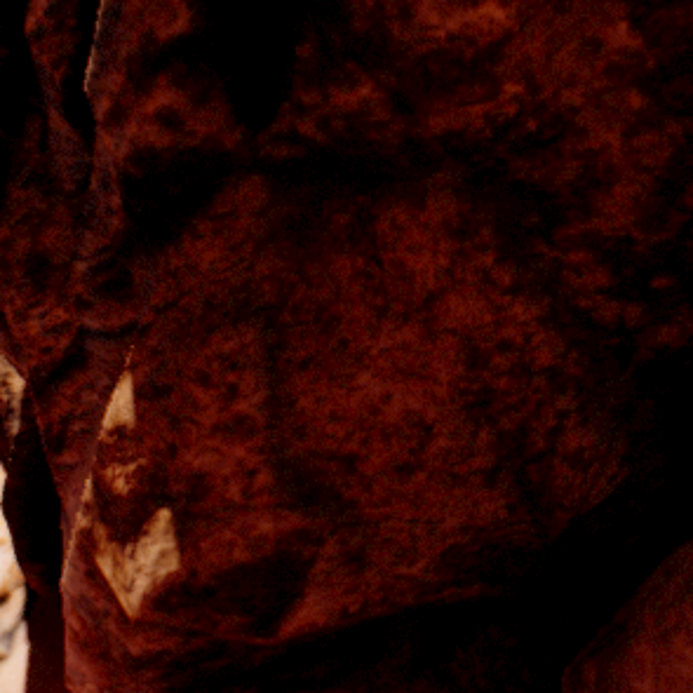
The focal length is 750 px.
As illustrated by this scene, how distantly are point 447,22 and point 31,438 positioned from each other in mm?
9337

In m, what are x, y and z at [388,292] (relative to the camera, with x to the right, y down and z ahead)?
(0.21, -0.27, 3.54)

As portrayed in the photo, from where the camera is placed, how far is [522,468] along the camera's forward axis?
3771 mm

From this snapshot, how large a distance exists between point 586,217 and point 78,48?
127 inches

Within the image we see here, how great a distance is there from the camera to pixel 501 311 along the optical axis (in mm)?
3655

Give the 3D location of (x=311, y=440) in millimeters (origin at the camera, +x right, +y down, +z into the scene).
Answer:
(-154, 436, 3695)

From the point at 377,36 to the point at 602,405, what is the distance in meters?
2.24

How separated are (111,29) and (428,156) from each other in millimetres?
1416

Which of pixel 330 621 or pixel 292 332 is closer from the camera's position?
pixel 292 332

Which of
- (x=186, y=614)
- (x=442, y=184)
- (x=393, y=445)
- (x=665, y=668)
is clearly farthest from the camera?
(x=186, y=614)

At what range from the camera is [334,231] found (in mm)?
3464

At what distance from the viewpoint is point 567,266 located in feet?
11.9

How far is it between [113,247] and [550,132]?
255 centimetres

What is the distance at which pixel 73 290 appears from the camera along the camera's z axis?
192 inches

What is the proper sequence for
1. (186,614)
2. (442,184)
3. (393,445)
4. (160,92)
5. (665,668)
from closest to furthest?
(665,668)
(160,92)
(442,184)
(393,445)
(186,614)

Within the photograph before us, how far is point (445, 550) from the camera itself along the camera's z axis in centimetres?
393

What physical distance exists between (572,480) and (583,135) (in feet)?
5.67

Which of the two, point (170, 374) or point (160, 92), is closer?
point (160, 92)

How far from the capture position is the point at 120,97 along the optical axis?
3223 millimetres

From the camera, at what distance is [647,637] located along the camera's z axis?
9.40ft

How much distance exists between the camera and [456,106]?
3.01m

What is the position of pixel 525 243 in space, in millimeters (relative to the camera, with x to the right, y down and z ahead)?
(891, -520, 3619)

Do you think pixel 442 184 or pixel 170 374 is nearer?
pixel 442 184
